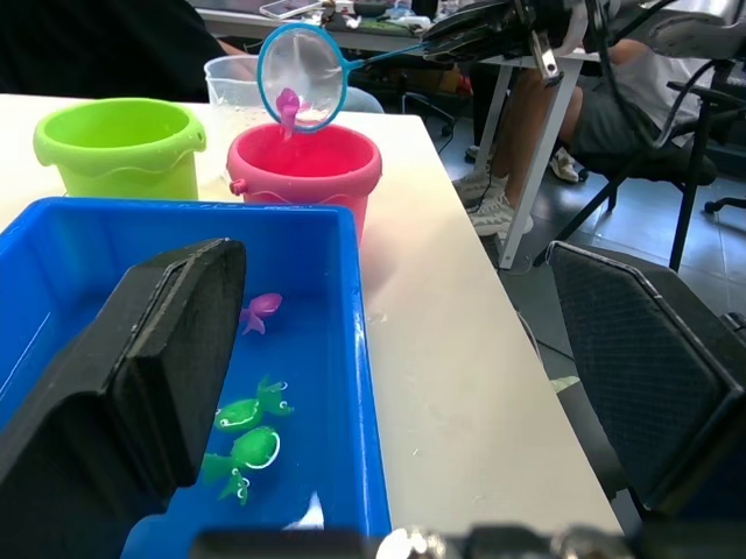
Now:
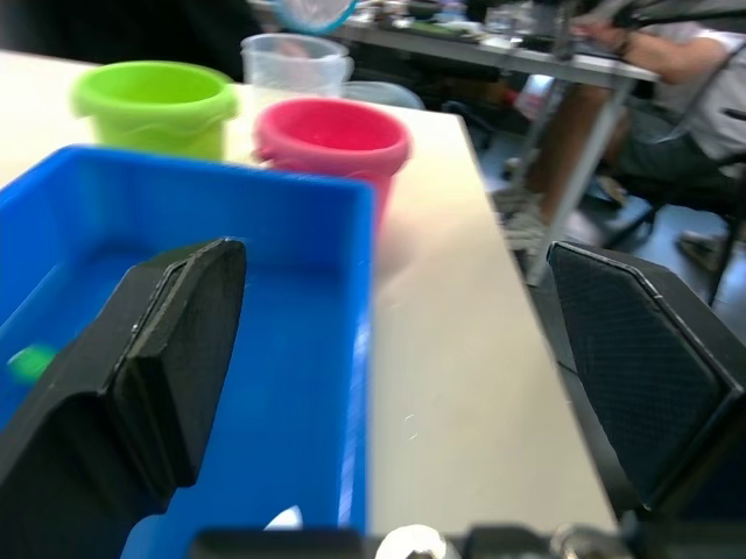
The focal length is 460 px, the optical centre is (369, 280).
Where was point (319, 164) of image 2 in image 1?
[295, 192]
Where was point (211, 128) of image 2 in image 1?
[181, 163]
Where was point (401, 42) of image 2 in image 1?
[354, 41]
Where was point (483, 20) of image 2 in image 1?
[434, 13]
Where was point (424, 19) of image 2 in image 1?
[375, 16]
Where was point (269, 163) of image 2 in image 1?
[244, 196]
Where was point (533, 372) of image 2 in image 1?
[520, 370]
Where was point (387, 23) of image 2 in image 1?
[339, 24]
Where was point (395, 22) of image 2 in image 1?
[348, 22]
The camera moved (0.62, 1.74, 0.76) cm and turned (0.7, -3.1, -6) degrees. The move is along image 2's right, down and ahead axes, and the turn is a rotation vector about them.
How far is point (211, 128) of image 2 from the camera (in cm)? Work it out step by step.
In image 1: (181, 163)
Lens distortion: small
Corrected for the turn = (181, 163) rotated by (-0.7, 3.1, 6) degrees = (222, 154)
Disparity in y = 154 - 128 = 26 px
Pixels from centre = 154 - 280 = -126 px
Depth = (focal length × move down - pixels from centre × move ahead) / disparity = (460 × 1.74 - (-126) × 0.76) / 26 = (800.4 - (-95.76)) / 26 = 896.16 / 26 = 34.5 cm
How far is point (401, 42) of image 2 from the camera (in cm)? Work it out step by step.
In image 1: (354, 41)
Lens distortion: small
Corrected for the turn = (354, 41) rotated by (-0.7, 3.1, 6) degrees = (404, 49)
Disparity in y = 49 - 42 = 7 px, too small to triangulate
Depth ≈ 107.2 cm
